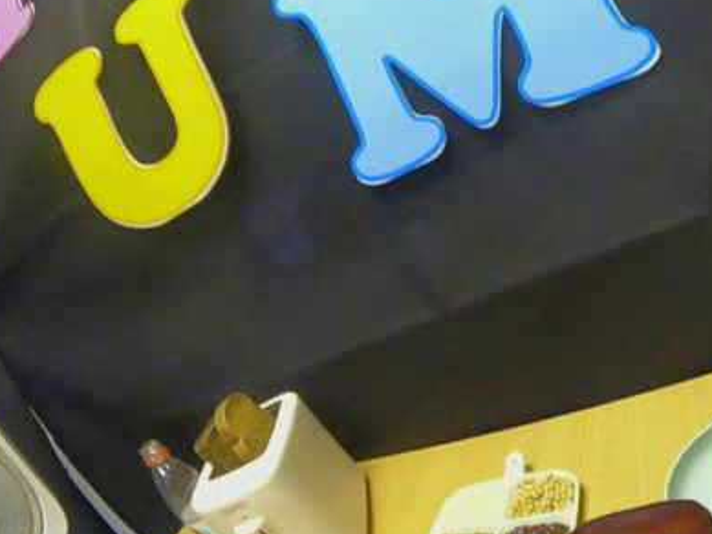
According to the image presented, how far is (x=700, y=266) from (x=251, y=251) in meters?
0.54

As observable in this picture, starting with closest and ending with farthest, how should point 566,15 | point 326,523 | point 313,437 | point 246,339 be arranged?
point 566,15 < point 326,523 < point 313,437 < point 246,339

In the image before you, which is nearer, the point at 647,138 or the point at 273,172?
the point at 647,138

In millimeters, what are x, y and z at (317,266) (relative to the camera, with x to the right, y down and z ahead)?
(-48, -1, 725)

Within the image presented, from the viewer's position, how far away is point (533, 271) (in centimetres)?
61.4

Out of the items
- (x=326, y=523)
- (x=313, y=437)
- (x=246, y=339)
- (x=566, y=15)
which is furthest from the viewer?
(x=246, y=339)

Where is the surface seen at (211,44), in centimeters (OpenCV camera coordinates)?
(-20.9, -30.8, 69.0)

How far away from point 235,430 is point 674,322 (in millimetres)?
508

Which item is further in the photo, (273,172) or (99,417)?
(99,417)

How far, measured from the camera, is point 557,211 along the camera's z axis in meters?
0.58

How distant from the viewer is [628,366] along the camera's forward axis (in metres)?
0.60

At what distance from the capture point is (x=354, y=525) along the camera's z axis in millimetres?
628

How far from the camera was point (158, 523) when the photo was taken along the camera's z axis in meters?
0.88

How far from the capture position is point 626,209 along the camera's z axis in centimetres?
54.9

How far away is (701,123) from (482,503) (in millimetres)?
513

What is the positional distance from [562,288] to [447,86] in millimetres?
278

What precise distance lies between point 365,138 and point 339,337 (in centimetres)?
28.1

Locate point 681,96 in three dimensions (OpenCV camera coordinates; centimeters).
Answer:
(30.4, -19.9, 48.8)

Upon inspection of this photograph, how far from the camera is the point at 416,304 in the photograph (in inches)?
27.07

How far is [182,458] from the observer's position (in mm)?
876

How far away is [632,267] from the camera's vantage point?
566mm

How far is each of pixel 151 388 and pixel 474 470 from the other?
0.52m
